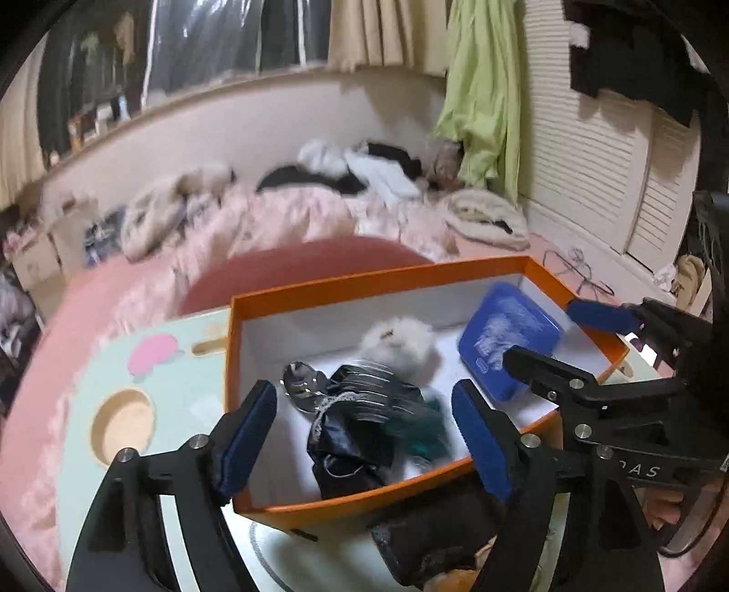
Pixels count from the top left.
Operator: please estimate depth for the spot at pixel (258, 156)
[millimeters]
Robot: In camera coordinates, the spot at pixel (258, 156) has a depth of 1003 millimeters.
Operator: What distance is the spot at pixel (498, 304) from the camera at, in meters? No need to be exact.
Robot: Measured from the camera, the spot at pixel (498, 304) is 0.18 meters away.
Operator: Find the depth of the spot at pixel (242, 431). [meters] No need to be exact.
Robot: The spot at pixel (242, 431) sits 0.07 meters from the camera.
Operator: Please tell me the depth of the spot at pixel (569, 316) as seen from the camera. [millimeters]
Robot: From the viewpoint of this photo, the spot at pixel (569, 316) is 163 millimeters away.
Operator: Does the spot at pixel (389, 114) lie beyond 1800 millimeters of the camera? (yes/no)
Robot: No
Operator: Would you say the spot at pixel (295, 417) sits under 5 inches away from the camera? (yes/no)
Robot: No
